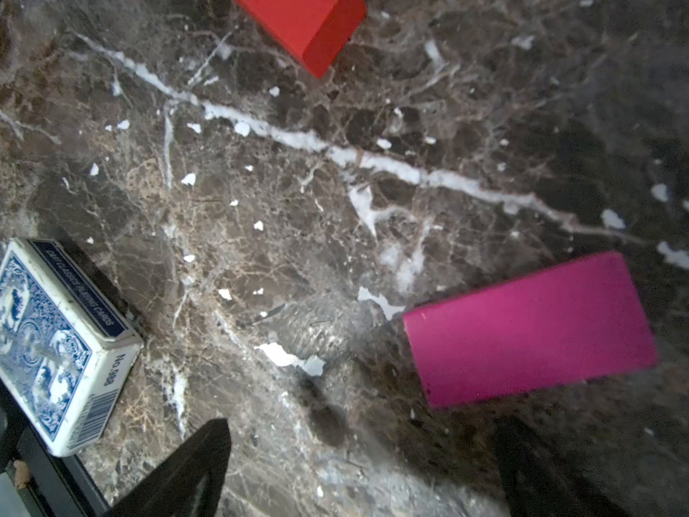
Operator: Less than 0.05 metres from the camera: is that where the surface at (366,277) is? Write 1 for yes and 0 for no.
Robot: 0
Operator: Along the viewing direction, how far away is the surface at (566,332)?
Robot: About 0.077 metres.
Operator: From where this photo was taken, how far away is the surface at (324,182)?
Robot: About 0.118 metres.
Operator: The surface at (61,138) nearer to the lens than the surface at (424,438)? Write 1 for yes and 0 for no.
Robot: 0
Operator: Camera-to-surface at (554,67) range?
Robot: About 0.090 metres.
Operator: What's the distance from my viewpoint to the surface at (123,133)?
Robot: About 0.160 metres.
